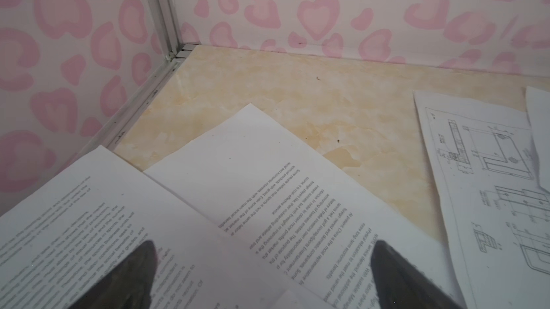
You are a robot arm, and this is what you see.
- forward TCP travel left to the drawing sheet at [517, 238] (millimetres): 68
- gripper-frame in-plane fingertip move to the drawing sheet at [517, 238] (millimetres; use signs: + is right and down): (+225, +82)
